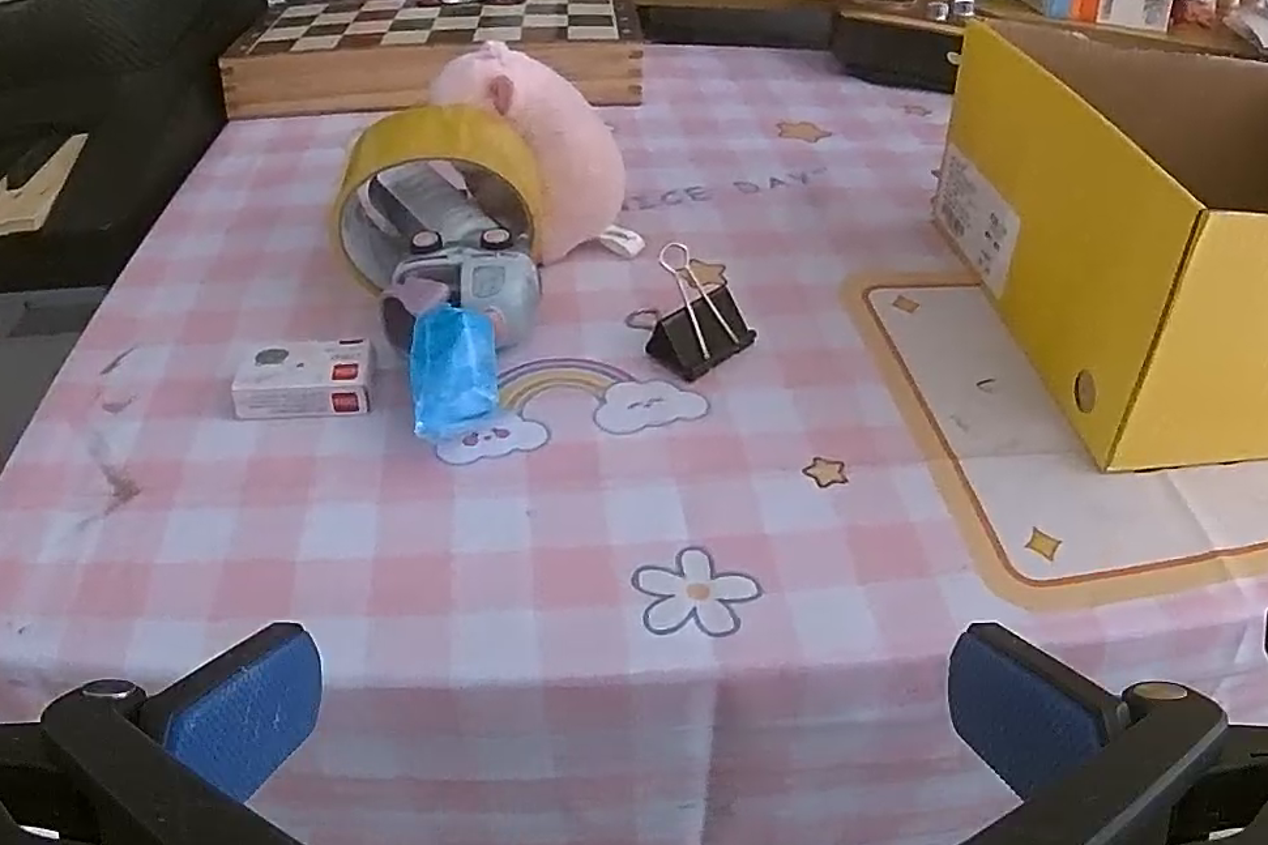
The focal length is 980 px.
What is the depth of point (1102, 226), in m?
0.35
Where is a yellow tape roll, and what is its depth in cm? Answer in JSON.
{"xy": [432, 197], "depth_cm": 42.0}
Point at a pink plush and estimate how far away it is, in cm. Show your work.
Position in the image: (534, 144)
Endpoints: (474, 47), (604, 237)
Size in pixels = sqrt((604 - 474)^2 + (237 - 47)^2) = 230 px
True size ≈ 11.0 cm
Depth = focal length * true size / size in pixels = 980 * 11.0 / 230 = 46.9 cm
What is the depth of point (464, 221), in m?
0.41
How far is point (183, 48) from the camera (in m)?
0.61
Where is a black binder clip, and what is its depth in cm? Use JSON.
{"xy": [697, 325], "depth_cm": 40.2}
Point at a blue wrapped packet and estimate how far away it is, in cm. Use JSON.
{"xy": [449, 367], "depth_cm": 34.7}
